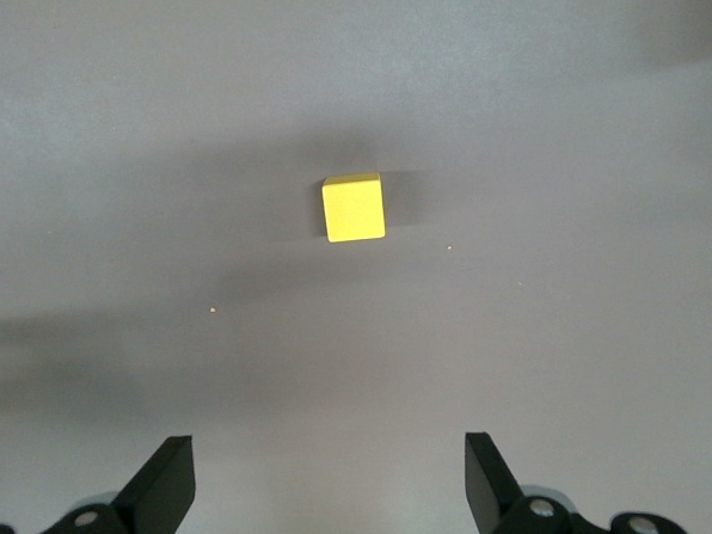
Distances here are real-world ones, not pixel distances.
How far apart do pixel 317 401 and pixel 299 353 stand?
6.5cm

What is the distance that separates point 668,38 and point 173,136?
1.427 ft

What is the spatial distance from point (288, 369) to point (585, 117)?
1.249ft

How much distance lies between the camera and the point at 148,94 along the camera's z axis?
0.408m

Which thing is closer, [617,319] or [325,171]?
[325,171]

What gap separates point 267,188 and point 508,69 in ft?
0.779

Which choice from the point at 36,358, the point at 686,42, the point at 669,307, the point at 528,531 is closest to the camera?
the point at 528,531

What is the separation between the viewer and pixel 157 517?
0.401ft

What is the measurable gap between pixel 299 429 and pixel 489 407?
0.711ft

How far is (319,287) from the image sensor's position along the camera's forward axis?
0.467 meters

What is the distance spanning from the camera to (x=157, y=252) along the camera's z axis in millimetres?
457

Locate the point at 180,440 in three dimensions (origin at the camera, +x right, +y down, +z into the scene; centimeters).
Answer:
(-5.7, 5.6, 14.8)

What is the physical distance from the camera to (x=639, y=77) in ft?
1.299

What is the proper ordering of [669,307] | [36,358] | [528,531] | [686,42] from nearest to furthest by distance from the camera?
[528,531] < [686,42] < [669,307] < [36,358]

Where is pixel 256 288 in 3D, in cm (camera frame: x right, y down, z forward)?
(-10.1, 2.2, 46.9)

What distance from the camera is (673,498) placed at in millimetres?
554

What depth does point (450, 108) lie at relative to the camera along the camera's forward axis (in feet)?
1.338

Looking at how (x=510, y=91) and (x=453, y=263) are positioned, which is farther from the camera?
(x=453, y=263)

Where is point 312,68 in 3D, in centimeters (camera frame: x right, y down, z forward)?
(-3.7, -17.0, 39.9)

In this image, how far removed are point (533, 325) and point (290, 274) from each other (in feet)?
0.839

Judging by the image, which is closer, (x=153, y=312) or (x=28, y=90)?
(x=28, y=90)

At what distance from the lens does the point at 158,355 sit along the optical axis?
49.6 centimetres

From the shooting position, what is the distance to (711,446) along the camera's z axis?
0.526 m
